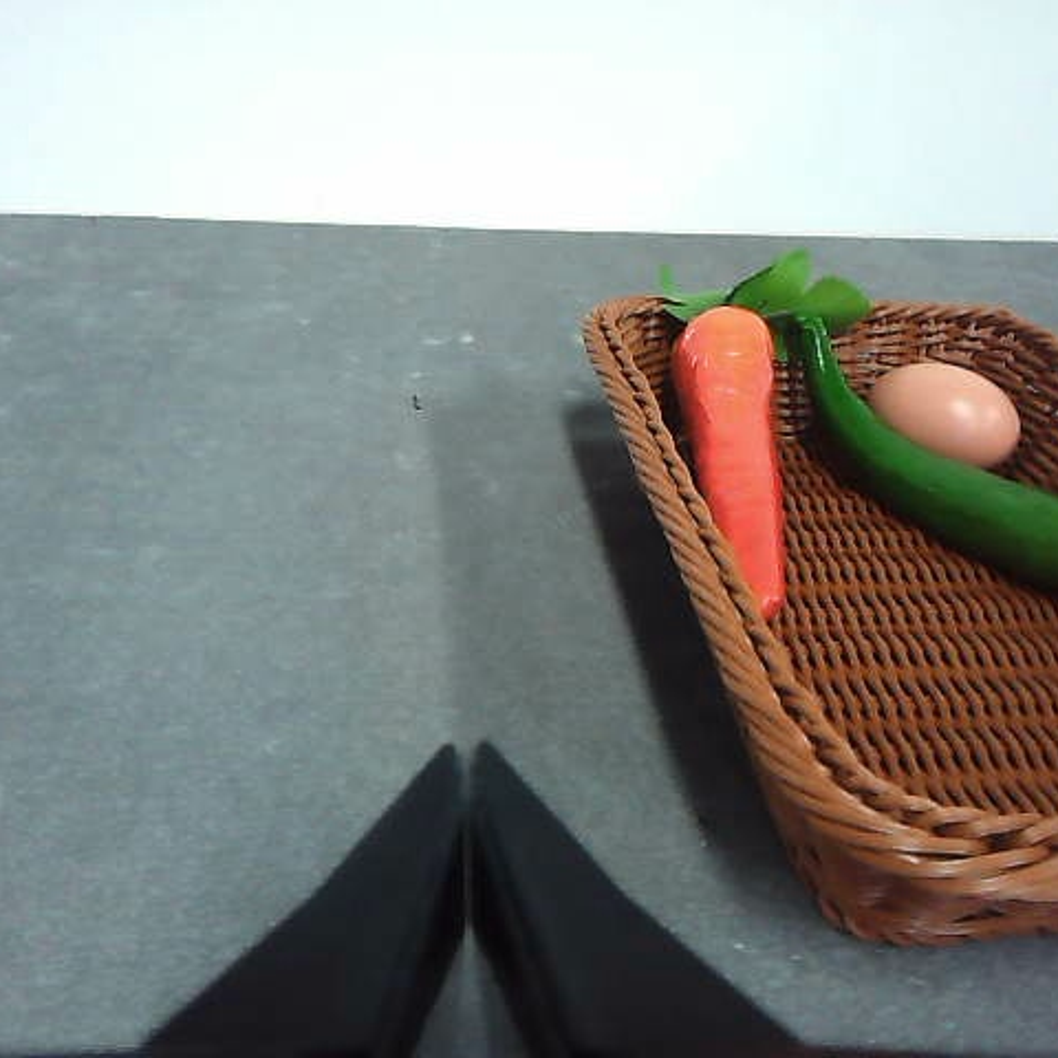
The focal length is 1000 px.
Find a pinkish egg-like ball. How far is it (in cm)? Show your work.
Pixel: (942, 408)
Edge pixels: (882, 376), (1018, 444)
Size in the image = √((1018 − 882)² + (444 − 376)²) = 152 px
True size ≈ 5.8 cm
Depth = focal length × true size ÷ size in the image = 1000 × 5.8 ÷ 152 = 38.2 cm
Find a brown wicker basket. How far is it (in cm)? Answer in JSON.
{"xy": [893, 730], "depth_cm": 29.2}
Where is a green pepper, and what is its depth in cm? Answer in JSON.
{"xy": [968, 494], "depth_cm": 35.6}
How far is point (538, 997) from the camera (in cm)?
7.4
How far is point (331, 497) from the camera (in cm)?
40.8
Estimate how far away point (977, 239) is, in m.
0.766
